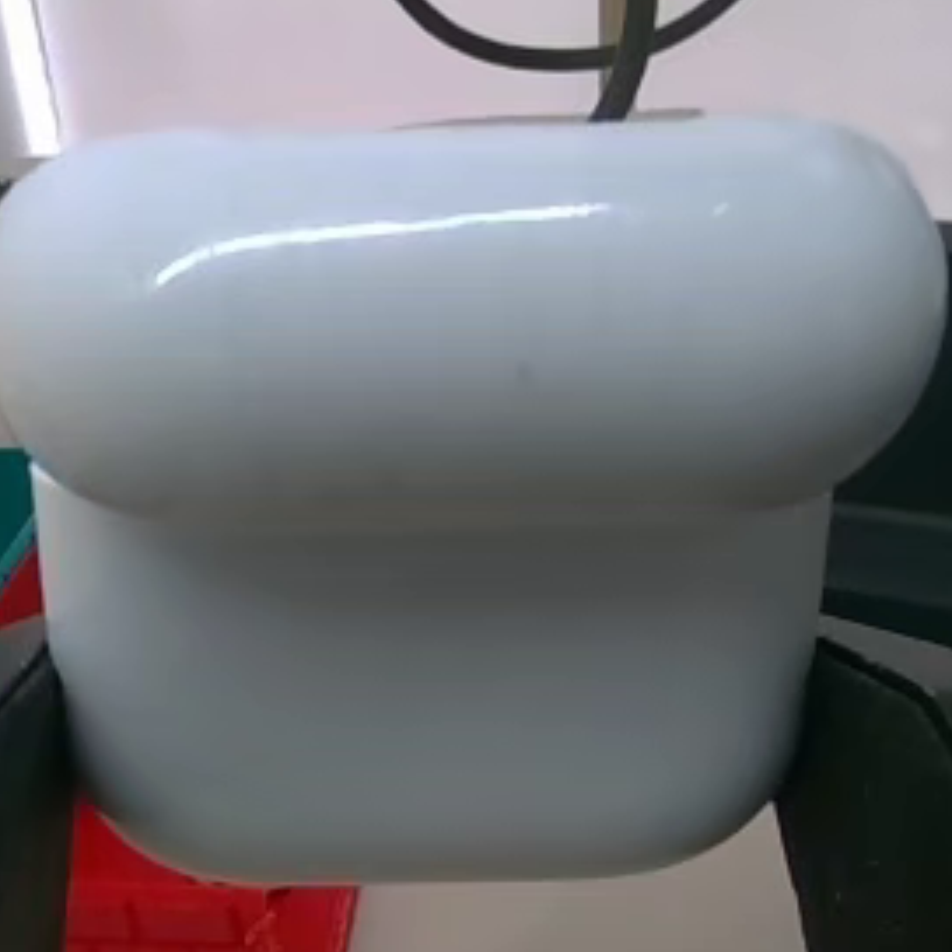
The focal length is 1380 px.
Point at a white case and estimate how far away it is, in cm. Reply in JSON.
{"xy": [446, 481], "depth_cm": 7.1}
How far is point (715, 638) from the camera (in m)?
0.083
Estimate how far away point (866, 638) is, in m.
0.084
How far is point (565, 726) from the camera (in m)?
0.085
